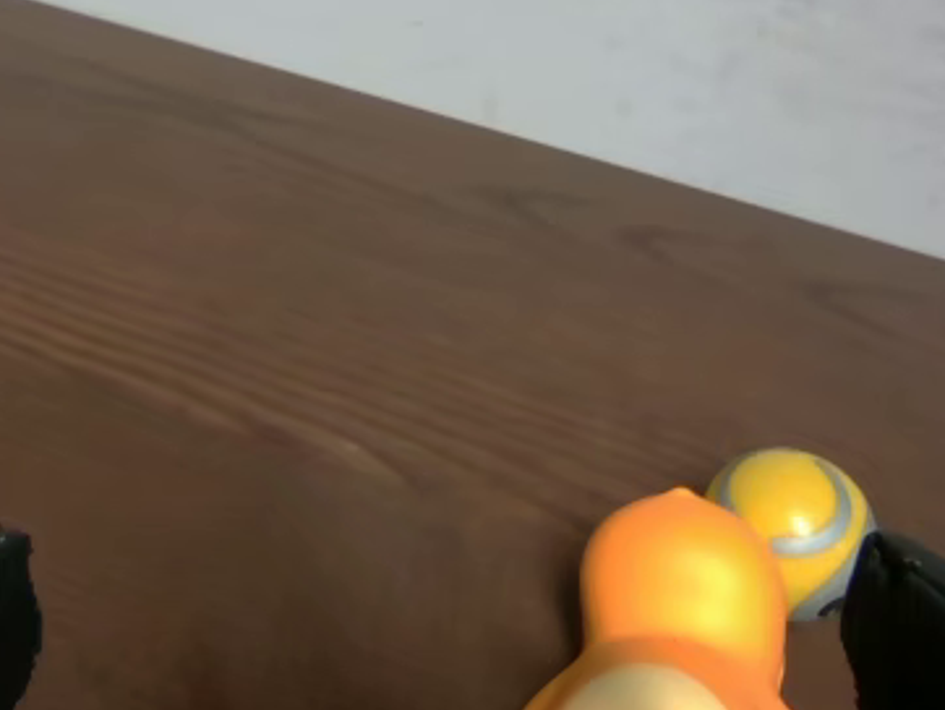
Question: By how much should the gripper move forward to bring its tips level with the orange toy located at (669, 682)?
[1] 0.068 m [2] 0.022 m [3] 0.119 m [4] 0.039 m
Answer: 1

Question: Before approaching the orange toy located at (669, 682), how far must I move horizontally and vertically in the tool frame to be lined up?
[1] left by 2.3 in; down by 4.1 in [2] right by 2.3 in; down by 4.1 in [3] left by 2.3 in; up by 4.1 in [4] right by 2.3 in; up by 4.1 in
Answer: 2

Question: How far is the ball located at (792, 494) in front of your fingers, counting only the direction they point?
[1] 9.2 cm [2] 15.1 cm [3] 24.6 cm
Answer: 2

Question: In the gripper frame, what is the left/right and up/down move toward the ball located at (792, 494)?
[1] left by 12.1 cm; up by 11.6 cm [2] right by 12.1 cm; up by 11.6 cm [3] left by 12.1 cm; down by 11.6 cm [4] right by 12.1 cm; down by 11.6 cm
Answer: 4

